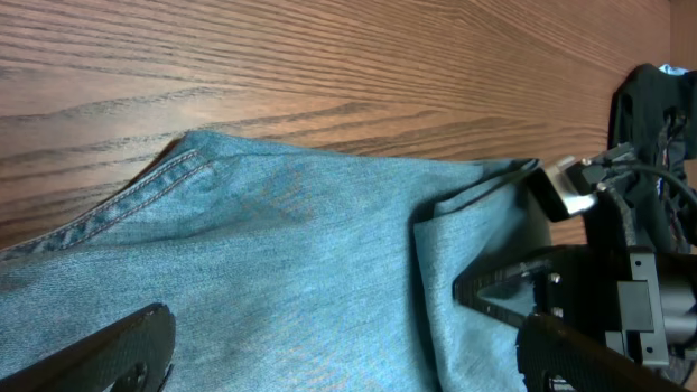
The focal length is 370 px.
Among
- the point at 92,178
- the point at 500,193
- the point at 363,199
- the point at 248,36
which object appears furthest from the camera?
the point at 500,193

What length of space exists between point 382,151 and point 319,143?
5.3cm

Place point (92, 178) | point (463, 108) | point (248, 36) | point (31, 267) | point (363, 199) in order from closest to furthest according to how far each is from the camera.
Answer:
point (31, 267), point (92, 178), point (248, 36), point (363, 199), point (463, 108)

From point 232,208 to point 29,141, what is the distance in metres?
0.087

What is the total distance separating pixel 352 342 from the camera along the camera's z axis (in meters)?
0.241

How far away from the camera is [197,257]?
168mm

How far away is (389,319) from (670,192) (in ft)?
2.086

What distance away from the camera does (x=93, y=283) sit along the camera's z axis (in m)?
0.140

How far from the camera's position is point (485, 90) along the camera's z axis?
33.7 cm

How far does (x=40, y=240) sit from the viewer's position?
0.145 metres

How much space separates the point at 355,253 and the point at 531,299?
0.431 feet

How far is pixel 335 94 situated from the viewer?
0.783ft

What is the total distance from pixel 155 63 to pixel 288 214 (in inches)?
3.95

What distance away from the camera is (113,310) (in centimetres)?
14.5

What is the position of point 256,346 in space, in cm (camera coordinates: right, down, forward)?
(-4.8, 7.9, 18.9)

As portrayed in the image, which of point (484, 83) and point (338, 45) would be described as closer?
point (338, 45)

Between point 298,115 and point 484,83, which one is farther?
point 484,83

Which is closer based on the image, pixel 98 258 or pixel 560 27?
pixel 98 258

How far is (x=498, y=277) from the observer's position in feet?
0.822

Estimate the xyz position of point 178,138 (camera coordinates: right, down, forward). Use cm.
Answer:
(-8.6, -2.9, 18.3)

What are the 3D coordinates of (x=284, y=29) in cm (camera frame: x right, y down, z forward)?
(-3.9, -10.0, 21.7)

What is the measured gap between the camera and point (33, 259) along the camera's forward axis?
0.442 ft

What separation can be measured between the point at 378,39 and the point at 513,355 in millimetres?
279
